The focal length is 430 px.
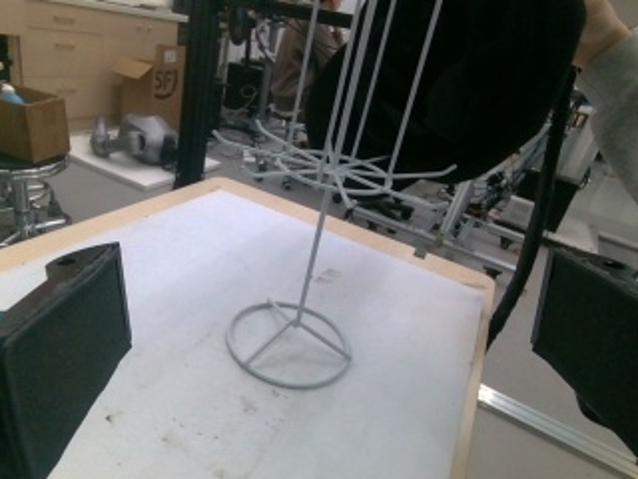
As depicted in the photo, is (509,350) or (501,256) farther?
(501,256)

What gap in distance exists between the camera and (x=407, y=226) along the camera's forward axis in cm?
272.1

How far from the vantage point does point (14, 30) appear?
2432 mm

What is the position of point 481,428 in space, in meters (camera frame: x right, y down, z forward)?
(0.504, 0.588, 1.383)

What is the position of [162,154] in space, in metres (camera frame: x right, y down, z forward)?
(-0.987, -0.534, 2.659)

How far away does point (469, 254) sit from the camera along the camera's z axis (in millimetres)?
2541

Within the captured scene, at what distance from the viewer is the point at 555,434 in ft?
4.68

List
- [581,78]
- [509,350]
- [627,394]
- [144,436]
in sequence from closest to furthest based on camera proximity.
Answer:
[627,394] → [144,436] → [581,78] → [509,350]

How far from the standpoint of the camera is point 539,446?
4.515ft

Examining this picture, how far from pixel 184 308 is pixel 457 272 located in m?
0.47

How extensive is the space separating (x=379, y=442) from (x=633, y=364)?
0.35 meters

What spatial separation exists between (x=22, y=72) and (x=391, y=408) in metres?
3.12

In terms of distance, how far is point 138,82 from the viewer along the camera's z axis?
10.064 ft

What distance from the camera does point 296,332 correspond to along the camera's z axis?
1.625 feet

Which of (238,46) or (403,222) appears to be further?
(238,46)

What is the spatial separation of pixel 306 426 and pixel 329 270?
29.3cm

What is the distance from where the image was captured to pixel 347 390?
1.415 ft
